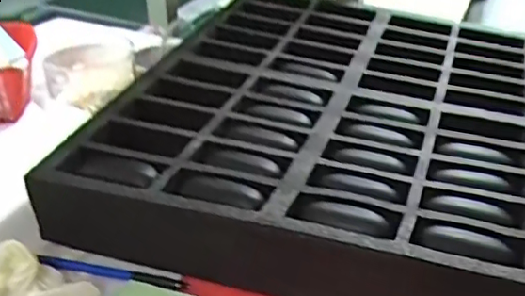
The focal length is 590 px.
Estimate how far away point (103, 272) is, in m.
0.505
